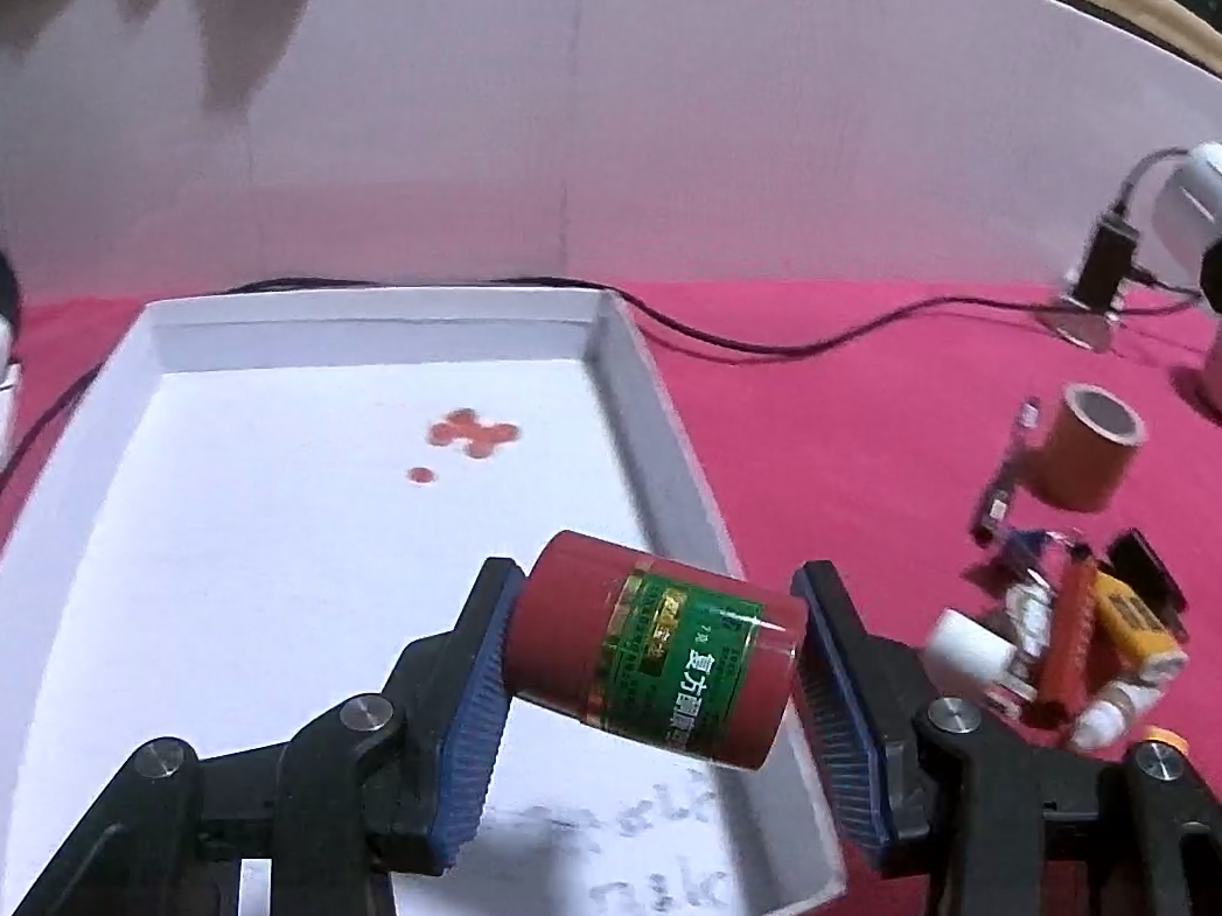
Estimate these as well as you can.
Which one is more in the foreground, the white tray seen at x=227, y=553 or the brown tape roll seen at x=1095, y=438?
Should be the white tray.
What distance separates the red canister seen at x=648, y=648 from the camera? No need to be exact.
Maybe 4 inches.
